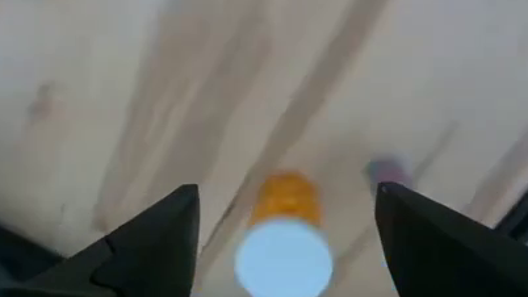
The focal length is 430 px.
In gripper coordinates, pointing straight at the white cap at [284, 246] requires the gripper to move down.
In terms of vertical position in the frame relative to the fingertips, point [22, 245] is further down.
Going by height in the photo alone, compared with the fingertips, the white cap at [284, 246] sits lower.
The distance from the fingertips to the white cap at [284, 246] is 8.8 cm.
